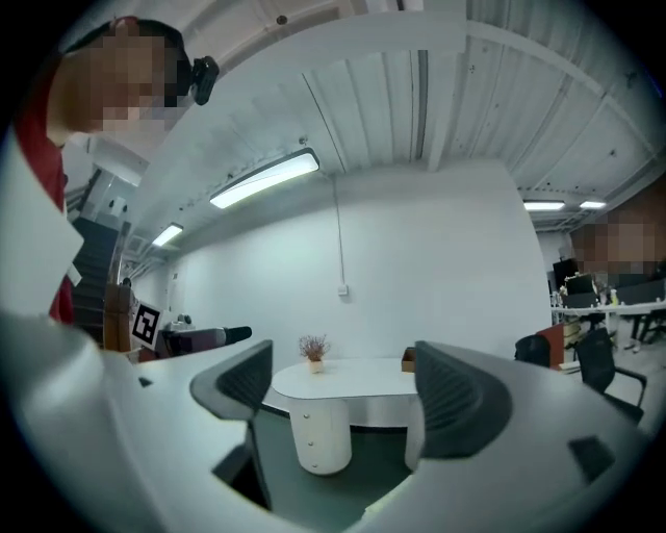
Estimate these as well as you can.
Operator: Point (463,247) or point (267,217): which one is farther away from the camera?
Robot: point (267,217)
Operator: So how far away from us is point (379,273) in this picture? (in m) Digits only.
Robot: 1.29
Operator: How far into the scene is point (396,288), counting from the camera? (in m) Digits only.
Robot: 1.22
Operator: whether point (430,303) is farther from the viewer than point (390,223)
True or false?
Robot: false
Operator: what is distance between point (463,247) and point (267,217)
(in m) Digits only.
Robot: 2.11
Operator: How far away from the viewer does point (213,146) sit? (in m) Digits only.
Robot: 1.03
